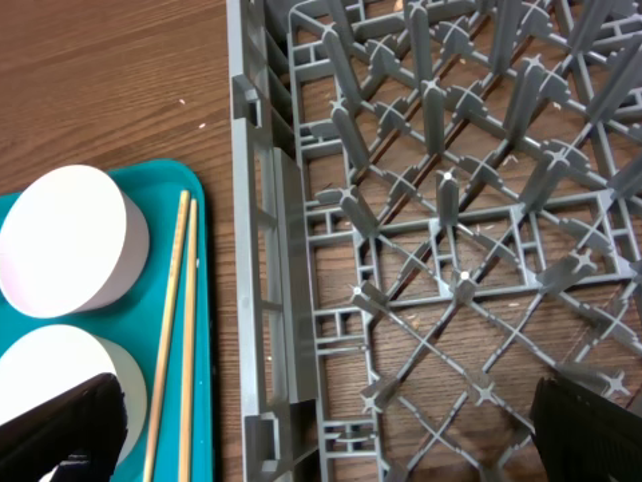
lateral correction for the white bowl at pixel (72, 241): Left.
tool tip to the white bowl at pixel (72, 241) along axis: 10 inches.
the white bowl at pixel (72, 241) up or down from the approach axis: Down.
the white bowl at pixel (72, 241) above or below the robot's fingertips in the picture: Above.
